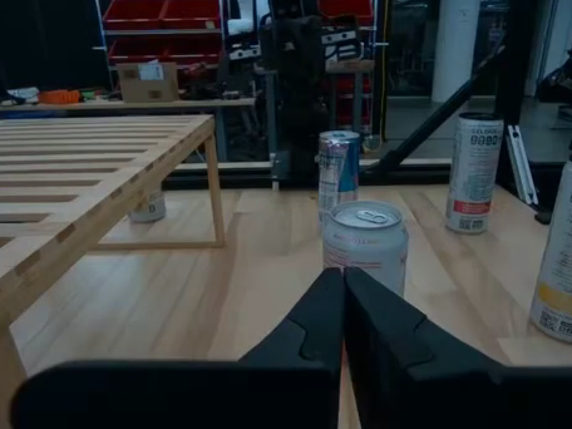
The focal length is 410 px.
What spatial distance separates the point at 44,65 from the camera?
11.969ft

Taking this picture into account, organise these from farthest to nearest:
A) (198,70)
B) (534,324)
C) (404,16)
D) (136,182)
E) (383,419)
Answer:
(404,16) → (198,70) → (534,324) → (136,182) → (383,419)

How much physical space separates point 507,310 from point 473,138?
8.70 inches

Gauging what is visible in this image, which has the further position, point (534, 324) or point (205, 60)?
point (205, 60)

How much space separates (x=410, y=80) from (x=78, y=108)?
3.463 meters

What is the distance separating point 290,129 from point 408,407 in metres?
0.687

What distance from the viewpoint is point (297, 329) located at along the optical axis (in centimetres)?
7.0

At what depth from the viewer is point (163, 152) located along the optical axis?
31.6 cm

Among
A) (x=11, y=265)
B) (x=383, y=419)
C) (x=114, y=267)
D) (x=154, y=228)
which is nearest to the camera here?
(x=383, y=419)

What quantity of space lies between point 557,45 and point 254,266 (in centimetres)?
527.1

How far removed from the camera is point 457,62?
14.543 ft

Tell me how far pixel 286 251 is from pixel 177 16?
378.1 centimetres

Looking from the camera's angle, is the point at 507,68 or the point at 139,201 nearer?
the point at 139,201

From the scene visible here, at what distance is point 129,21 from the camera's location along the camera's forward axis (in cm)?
365.2

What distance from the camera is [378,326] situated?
71 mm

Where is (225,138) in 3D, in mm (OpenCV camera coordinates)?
(-496, -624, 3396)

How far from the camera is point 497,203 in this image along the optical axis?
65.1 cm

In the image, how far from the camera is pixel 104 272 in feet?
1.617

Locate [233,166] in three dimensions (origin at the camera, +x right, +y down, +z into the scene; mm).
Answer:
(-108, -101, 861)

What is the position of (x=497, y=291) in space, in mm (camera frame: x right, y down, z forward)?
(225, 82, 415)

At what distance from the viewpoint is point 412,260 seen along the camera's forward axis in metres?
0.487

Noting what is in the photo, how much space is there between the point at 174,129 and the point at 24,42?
403.5cm

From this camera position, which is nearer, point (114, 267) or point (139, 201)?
point (139, 201)
